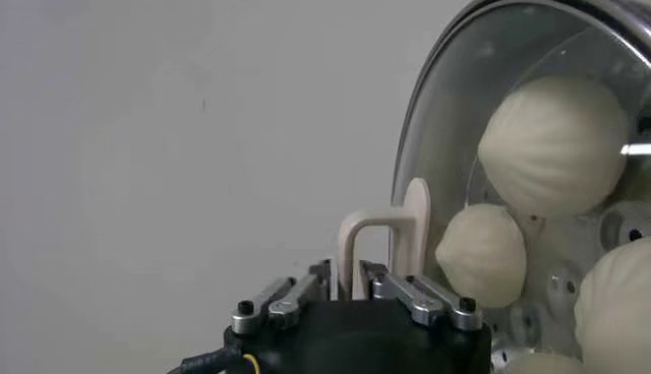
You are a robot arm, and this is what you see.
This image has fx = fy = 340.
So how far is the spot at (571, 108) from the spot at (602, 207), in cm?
roughly 5.8 cm
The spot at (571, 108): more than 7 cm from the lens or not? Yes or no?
yes
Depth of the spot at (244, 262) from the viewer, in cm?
roughly 48.9 cm
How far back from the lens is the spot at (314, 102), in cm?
roughly 47.4 cm
